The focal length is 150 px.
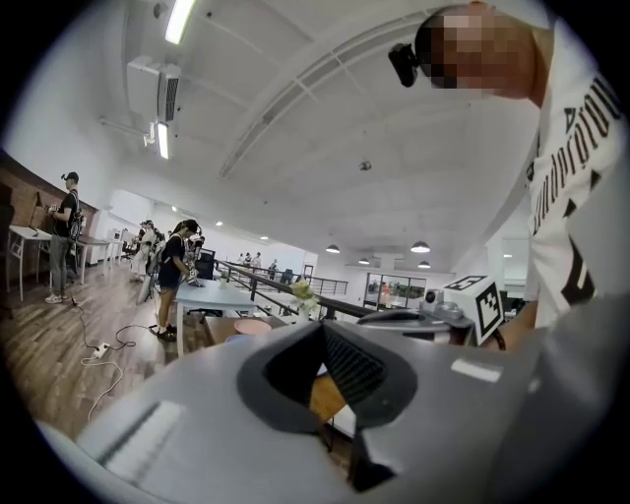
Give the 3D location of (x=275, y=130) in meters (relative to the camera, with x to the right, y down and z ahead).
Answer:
(-0.806, -2.240, 2.315)

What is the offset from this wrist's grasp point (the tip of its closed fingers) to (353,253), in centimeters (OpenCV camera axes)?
(173.6, 21.0, 685.0)

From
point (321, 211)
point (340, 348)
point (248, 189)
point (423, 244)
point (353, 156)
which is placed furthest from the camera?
point (321, 211)

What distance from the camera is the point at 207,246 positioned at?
4.525 metres

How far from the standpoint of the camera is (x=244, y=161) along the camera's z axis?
325.7 centimetres

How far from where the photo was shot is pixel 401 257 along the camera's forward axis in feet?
20.189

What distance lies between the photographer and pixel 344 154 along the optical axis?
105.91 inches

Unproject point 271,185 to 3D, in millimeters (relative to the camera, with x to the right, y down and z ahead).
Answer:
(-1423, -1923, 4230)

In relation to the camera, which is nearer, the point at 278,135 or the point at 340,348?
the point at 340,348

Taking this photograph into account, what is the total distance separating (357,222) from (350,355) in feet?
18.390

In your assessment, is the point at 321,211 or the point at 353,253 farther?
the point at 353,253

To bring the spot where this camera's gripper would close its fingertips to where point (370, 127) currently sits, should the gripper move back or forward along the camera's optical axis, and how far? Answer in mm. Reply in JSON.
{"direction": "forward", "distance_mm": 1880}

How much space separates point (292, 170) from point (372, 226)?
11.406ft

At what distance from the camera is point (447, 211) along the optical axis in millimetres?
3263

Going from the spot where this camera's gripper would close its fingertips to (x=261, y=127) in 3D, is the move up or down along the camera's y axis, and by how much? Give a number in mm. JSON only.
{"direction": "up", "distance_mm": 2163}

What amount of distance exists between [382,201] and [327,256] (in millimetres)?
3436

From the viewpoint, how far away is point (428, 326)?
0.427 ft

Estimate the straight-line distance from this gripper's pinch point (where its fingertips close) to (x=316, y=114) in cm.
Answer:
289.4

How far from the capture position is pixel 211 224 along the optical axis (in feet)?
14.944

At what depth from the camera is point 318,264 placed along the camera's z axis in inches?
249.39

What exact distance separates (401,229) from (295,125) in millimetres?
4601

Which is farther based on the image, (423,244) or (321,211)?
(321,211)

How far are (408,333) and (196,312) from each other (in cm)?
323.8

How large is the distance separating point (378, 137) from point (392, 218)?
2.864 meters

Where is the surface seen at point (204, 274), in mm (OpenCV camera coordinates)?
(-2192, 508, 2429)

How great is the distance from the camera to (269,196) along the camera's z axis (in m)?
4.707

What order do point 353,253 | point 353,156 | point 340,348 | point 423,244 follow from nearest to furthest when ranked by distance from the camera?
point 340,348, point 353,156, point 423,244, point 353,253
